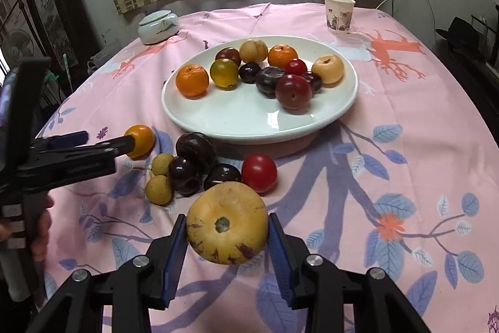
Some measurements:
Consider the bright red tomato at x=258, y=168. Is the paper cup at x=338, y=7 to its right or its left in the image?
right

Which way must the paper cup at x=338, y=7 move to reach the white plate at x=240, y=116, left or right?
left

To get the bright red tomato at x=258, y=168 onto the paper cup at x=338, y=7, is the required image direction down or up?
up

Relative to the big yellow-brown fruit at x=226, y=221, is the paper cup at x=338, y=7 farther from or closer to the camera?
farther

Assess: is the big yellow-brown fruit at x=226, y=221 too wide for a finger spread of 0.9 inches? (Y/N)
Y

